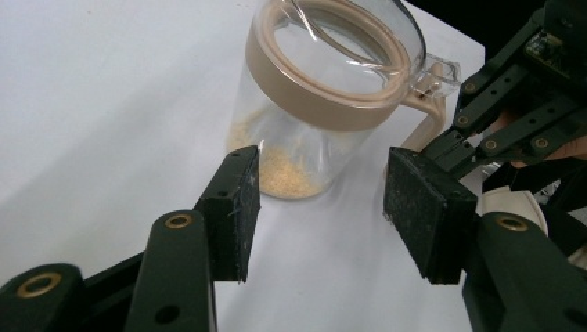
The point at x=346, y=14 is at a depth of 15.4 cm.
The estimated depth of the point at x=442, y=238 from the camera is 7.2 cm.
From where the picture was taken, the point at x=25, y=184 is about 15.3 cm away.
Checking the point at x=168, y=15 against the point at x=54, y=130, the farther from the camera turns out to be the point at x=168, y=15.
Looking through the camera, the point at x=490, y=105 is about 17.1 cm away.
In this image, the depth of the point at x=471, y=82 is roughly 18.1 cm.
